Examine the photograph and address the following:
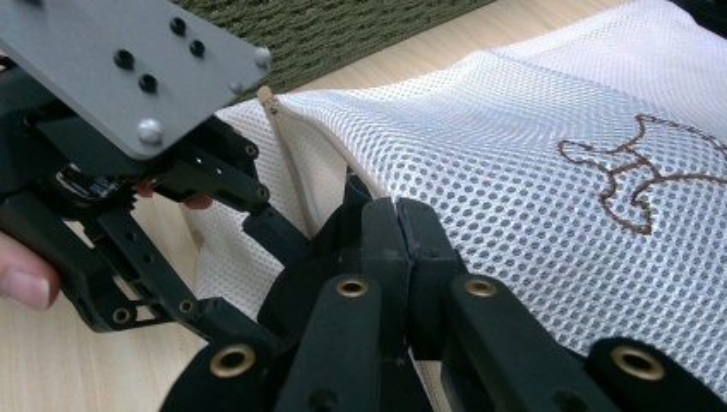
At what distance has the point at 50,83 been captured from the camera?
0.077 m

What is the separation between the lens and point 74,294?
0.116 meters

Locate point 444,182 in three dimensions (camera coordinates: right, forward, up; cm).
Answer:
(3.2, 14.3, 0.9)

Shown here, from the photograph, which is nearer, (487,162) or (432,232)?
(432,232)

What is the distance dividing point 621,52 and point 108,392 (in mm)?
446

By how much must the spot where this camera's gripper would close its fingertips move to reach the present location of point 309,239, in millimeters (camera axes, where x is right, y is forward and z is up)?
(-40, 105, -11)

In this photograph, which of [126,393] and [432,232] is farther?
[126,393]

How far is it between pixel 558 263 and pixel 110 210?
0.534 feet

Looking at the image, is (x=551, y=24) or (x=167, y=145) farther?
(x=551, y=24)

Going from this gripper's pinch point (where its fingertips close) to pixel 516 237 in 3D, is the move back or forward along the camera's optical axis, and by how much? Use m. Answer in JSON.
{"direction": "forward", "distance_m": 0.026}

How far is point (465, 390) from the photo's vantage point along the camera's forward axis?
68mm

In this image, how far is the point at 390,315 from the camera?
0.081m

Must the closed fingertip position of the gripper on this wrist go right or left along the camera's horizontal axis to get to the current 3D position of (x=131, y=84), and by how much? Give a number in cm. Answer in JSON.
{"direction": "left", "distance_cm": 6.4}

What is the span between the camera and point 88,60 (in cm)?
8.2

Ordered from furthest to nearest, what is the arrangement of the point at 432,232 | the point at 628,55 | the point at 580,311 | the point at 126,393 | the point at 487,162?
the point at 628,55, the point at 126,393, the point at 487,162, the point at 580,311, the point at 432,232

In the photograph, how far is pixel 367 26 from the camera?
314 mm

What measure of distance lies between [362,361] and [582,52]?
1.190ft

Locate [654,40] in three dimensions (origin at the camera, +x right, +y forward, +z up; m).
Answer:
(0.256, 0.323, 0.146)

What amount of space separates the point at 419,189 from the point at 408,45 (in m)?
0.255

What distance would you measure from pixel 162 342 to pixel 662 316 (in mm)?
242

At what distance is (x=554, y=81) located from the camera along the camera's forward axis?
0.875ft

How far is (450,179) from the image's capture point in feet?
0.474

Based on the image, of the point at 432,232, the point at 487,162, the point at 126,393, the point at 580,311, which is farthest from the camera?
the point at 126,393

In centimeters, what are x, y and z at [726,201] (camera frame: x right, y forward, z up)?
(16.2, 16.4, 0.2)

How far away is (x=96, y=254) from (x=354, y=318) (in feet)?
0.351

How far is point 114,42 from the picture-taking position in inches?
3.41

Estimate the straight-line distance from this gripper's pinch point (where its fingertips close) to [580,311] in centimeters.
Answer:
8.1
